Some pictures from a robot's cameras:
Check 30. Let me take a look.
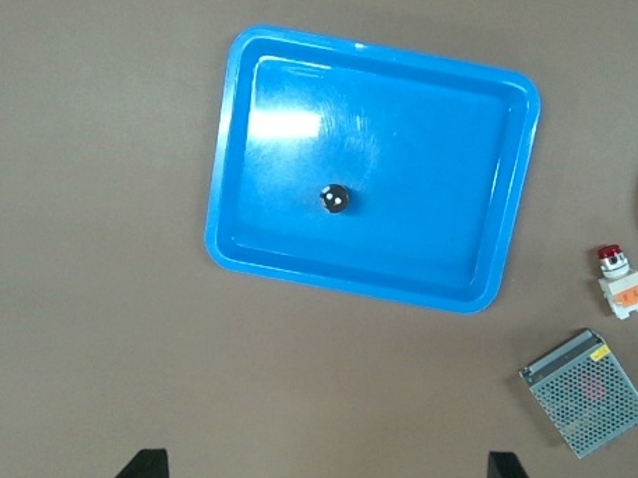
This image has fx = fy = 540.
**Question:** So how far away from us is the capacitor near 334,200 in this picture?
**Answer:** It's roughly 57.5 centimeters from the lens.

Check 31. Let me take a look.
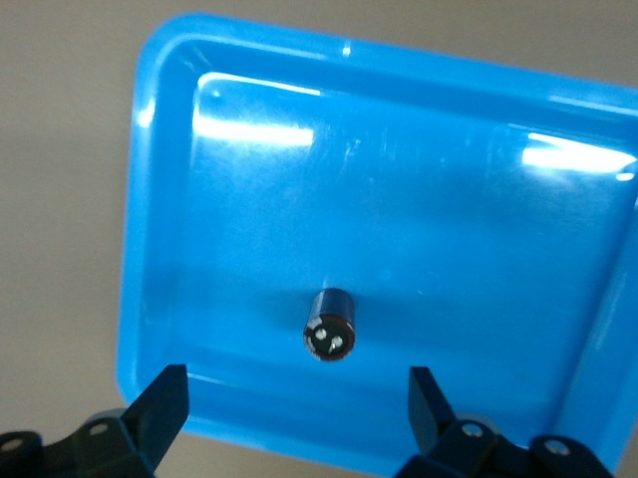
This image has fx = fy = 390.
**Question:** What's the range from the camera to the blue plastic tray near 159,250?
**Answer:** It's 25.2 centimeters away.

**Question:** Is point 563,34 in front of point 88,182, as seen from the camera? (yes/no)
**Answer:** Yes.

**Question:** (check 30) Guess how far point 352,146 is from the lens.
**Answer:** Close to 61.5 centimeters.

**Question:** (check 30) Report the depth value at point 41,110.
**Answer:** Somewhere near 64.7 centimeters.

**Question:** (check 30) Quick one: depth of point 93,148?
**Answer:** 64.6 centimeters.

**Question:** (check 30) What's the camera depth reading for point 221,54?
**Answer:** Around 61.9 centimeters.

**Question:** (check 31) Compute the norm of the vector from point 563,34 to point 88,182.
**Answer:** About 31.5 centimeters, straight-line.

